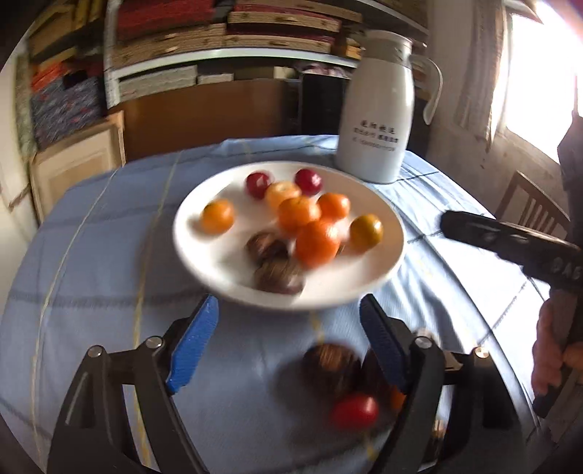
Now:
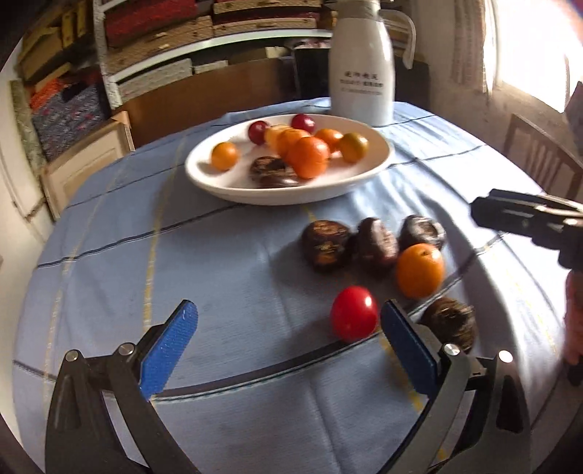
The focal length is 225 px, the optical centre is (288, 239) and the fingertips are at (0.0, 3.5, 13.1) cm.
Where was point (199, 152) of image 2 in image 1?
[190, 206]
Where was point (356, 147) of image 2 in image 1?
[369, 234]
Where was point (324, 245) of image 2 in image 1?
[330, 378]
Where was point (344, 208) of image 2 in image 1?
[352, 319]
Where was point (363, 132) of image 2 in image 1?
[377, 213]
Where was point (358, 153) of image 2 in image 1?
[370, 241]
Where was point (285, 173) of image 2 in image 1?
[287, 267]
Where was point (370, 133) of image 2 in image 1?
[383, 214]
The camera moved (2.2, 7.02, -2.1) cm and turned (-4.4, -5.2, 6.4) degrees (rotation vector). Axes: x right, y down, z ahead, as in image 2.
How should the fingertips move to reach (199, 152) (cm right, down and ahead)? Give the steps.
Same point in image 1: (190, 206)
Lens distortion: too large to triangulate
Estimated depth ~ 27.1 cm
Right of the camera ~ -12.0 cm
Down from the camera ~ -11.8 cm
Offset = (right, down, depth) - fingertips = (-12.0, -11.8, 27.1) - (0.0, 3.5, 13.1) = (-12.0, -15.3, 14.0) cm
Between the fingers? no
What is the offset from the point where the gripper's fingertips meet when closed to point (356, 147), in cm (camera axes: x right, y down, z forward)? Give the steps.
Same point in image 1: (369, 234)
Lens distortion: too large to triangulate
Estimated depth ~ 23.5 cm
Right of the camera ~ 7.9 cm
Down from the camera ~ -10.6 cm
Offset = (right, down, depth) - fingertips = (7.9, -10.6, 23.5) - (0.0, 3.5, 13.1) = (7.9, -14.1, 10.4) cm
Between the fingers? no
